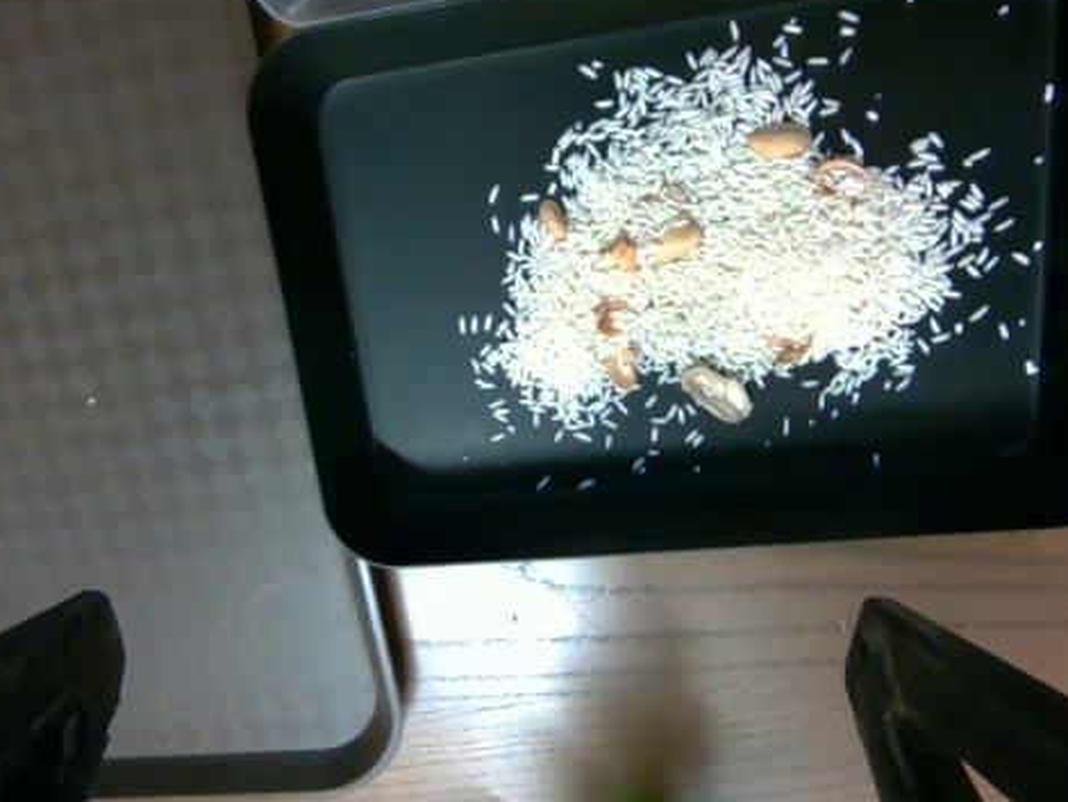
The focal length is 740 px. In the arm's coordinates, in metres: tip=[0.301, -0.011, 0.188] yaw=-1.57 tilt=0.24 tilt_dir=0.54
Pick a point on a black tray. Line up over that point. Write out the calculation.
Black tray: at (414, 105)
Spot straight below the gripper: (540, 366)
Error right in the picture ≈ -0.047 m
Error up in the picture ≈ 0.096 m
Picture right, in the arm's axes = (cos(yaw), sin(yaw)) = (cos(-1.57), sin(-1.57)) = (0.001, -1.000)
Picture up, in the arm's axes = (-sin(yaw), cos(yaw)) = (1.000, 0.001)
Move = error right × picture right + error up × picture up = -0.047 × (0.001, -1.000) + 0.096 × (1.000, 0.001) = (0.096, 0.047) m
Target = tip + move = (0.301, -0.011) + (0.096, 0.047) = (0.397, 0.036) m
Length of the move = √(0.096² + 0.047²) = 0.107 m
Lined up before the move (within 0.02 m)? 0.107 ≥ 0.02, so no
